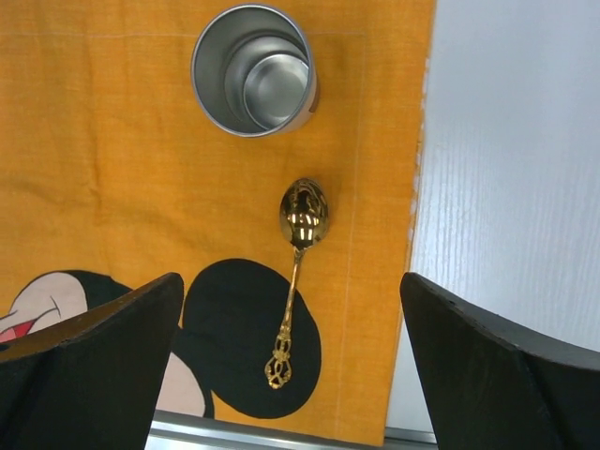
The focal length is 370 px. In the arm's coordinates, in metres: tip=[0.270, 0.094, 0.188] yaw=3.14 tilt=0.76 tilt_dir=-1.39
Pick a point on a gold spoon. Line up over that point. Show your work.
Gold spoon: pixel (303, 210)
Going straight down, the gripper lands at: (325, 228)
Error right in the image ≈ -0.017 m
Error up in the image ≈ 0.015 m
Image right, in the arm's axes = (cos(yaw), sin(yaw)) = (cos(3.14), sin(3.14)) = (-1.000, 0.002)
Image up, in the arm's axes = (-sin(yaw), cos(yaw)) = (-0.002, -1.000)
Move = error right × image right + error up × image up = -0.017 × (-1.000, 0.002) + 0.015 × (-0.002, -1.000) = (0.017, -0.015) m
Target = tip + move = (0.270, 0.094) + (0.017, -0.015) = (0.287, 0.079) m
Length of the move = √(0.017² + (-0.015)²) = 0.023 m
Lined up before the move (within 0.02 m)? 0.023 ≥ 0.02, so no
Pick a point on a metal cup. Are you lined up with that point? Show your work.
Metal cup: pixel (253, 63)
Going straight down, the gripper lands at: (325, 228)
Error right in the image ≈ -0.061 m
Error up in the image ≈ 0.132 m
Image right, in the arm's axes = (cos(yaw), sin(yaw)) = (cos(3.14), sin(3.14)) = (-1.000, 0.002)
Image up, in the arm's axes = (-sin(yaw), cos(yaw)) = (-0.002, -1.000)
Move = error right × image right + error up × image up = -0.061 × (-1.000, 0.002) + 0.132 × (-0.002, -1.000) = (0.061, -0.132) m
Target = tip + move = (0.270, 0.094) + (0.061, -0.132) = (0.331, -0.038) m
Length of the move = √(0.061² + (-0.132)²) = 0.145 m
Lined up (within 0.02 m)? 0.145 ≥ 0.02, so no
